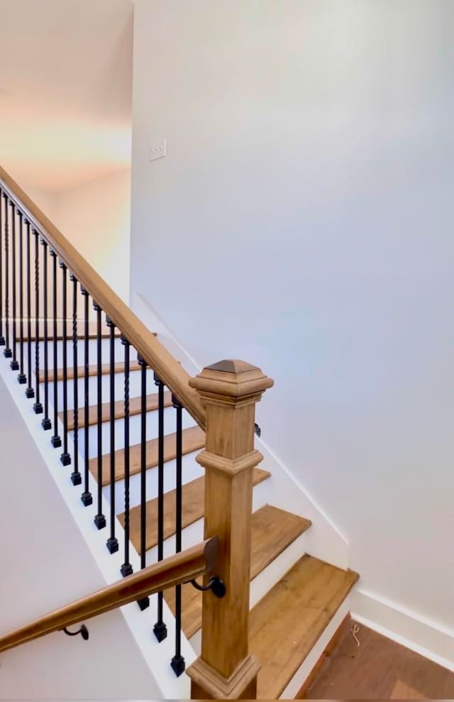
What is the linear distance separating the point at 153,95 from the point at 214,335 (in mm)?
1705

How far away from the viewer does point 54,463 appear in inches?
55.1

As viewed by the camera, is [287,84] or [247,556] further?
[287,84]

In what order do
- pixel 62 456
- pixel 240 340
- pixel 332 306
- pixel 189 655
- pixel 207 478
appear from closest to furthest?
pixel 207 478 → pixel 189 655 → pixel 62 456 → pixel 332 306 → pixel 240 340

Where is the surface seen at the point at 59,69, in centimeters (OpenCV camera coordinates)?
(-138, -232, 310)

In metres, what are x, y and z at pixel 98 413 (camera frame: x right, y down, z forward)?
(-0.43, 0.21, 1.26)

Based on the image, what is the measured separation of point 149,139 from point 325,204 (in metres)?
1.46

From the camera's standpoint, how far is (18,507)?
1.53 metres

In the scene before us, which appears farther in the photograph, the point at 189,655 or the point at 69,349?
the point at 69,349

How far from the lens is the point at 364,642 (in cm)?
160

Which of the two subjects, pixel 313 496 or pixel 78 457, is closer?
pixel 78 457

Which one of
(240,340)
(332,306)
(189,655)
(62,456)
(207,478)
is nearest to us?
(207,478)

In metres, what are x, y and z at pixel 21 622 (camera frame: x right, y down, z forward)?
(-0.84, 1.11, 1.53)

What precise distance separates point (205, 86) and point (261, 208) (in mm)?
882

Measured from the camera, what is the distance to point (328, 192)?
1790 mm

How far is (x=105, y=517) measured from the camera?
1.30 meters

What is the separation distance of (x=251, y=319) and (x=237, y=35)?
1.56 meters

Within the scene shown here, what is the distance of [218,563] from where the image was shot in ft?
2.61

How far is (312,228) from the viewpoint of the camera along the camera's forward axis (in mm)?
1846

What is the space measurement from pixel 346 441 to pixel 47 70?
3.67m

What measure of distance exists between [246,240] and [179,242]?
20.4 inches

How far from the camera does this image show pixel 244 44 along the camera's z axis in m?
2.03

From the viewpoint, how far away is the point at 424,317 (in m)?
1.55
